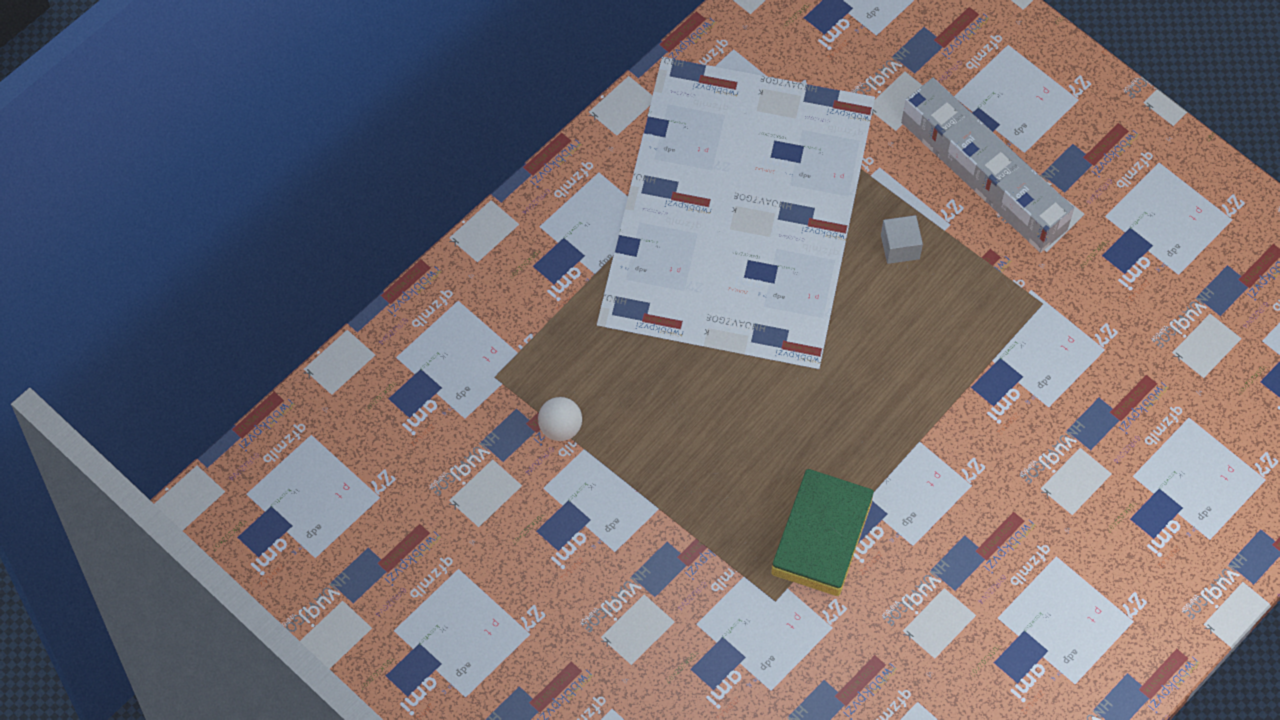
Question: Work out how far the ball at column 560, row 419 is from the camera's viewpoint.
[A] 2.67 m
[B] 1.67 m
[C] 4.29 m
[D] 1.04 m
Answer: A

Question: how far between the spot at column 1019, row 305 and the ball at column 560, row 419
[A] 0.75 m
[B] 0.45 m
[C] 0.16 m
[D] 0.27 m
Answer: B

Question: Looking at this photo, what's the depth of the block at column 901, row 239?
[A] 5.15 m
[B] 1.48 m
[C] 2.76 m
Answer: C

